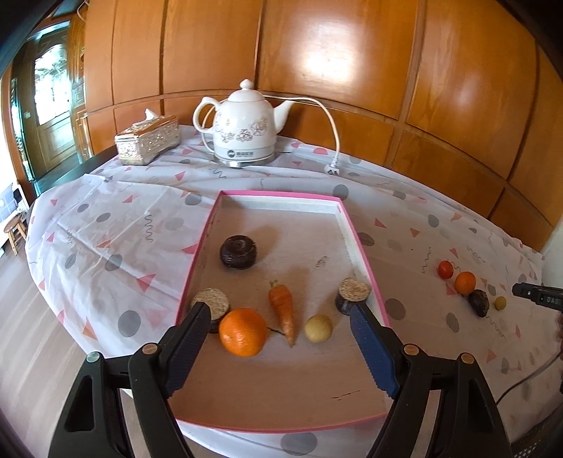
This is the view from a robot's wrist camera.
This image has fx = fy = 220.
Suppose the image is a map with north at the top. Is the white kettle north of the dark round fruit near column 237, row 253?
yes

Raising the minimum range of a depth filter until one of the white kettle or the dark round fruit near column 237, row 253 is dropped, which goes first?
the dark round fruit

Moving straight at a fixed speed, which of the white kettle or the dark round fruit near column 237, row 253 would take the camera fewer seconds to touch?
the dark round fruit

If you convert top-origin pixel y to y-up coordinates using y' = height - y, which has the larger y', the dark round fruit near column 237, row 253 or the white kettle?
the white kettle

